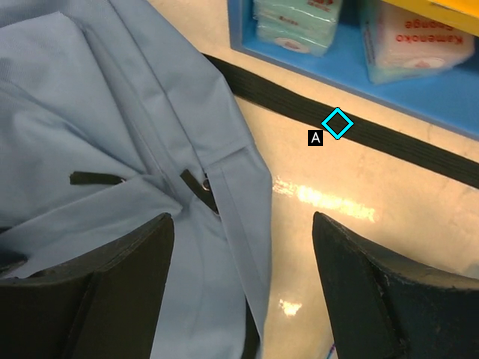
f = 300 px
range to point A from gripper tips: 19cm
